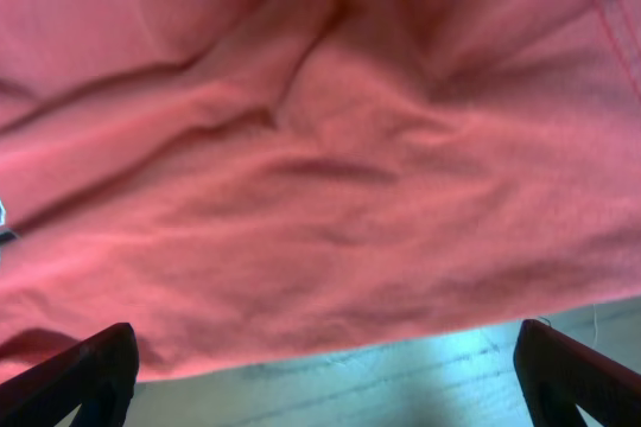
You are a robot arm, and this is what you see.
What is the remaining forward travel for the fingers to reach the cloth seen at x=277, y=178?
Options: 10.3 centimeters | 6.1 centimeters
10.3 centimeters

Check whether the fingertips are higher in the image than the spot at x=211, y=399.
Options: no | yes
yes

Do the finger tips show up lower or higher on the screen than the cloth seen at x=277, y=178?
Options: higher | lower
lower

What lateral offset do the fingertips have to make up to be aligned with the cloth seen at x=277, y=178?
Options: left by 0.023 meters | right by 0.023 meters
left by 0.023 meters

